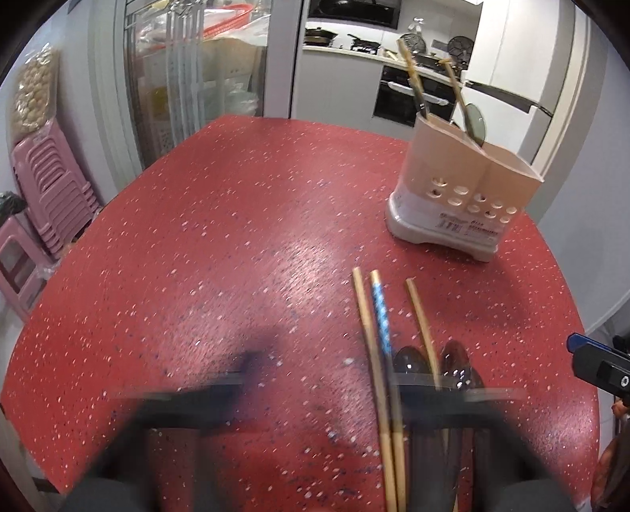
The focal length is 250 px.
Seen from the camera, pixel (352, 240) lies at a depth of 256 mm.
The camera sees pixel (239, 260) at a depth of 223 mm.
The camera sees pixel (368, 254) at a depth of 245 mm.
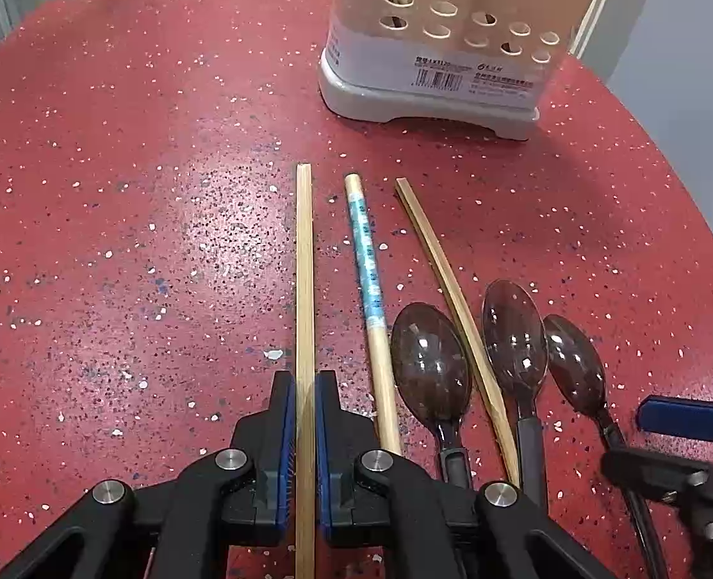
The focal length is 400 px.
Seen from the camera, pixel (553, 130) lies at a depth of 273 mm.
The camera sees pixel (539, 431) at a depth of 137 mm.
The camera sees pixel (254, 305) at a depth of 153 mm.
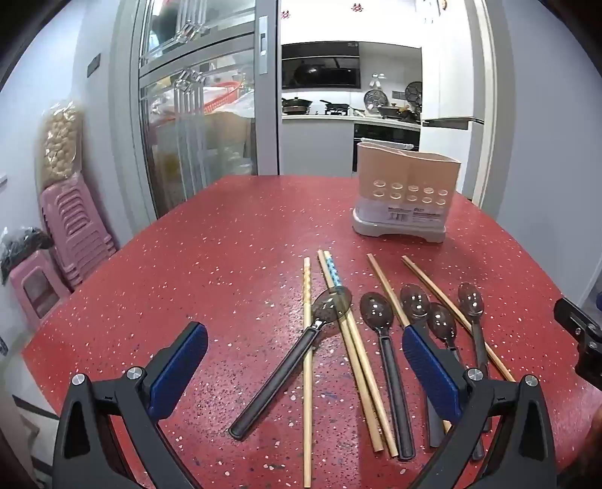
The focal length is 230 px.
Seen from the camera, pixel (479, 155) lies at a depth of 536 mm.
The camera sees pixel (296, 396) at a depth of 142 mm.
The camera sees pixel (394, 388) at a depth of 139 mm.
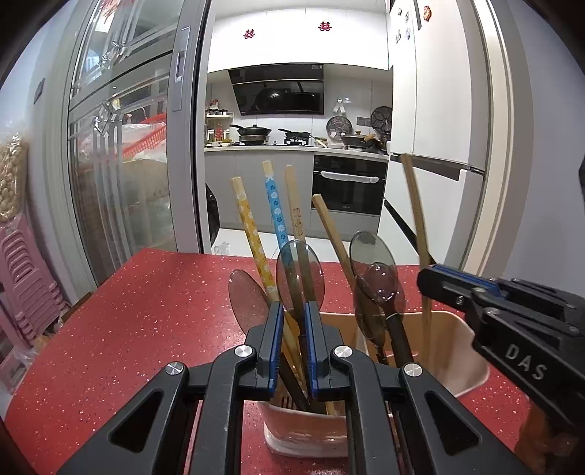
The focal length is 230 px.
Seen from the camera, pixel (155, 165) lies at a depth of 553 mm.
The camera sees pixel (201, 155) at a depth of 451 mm.
The camera sees pixel (155, 225) at a depth of 633 mm.
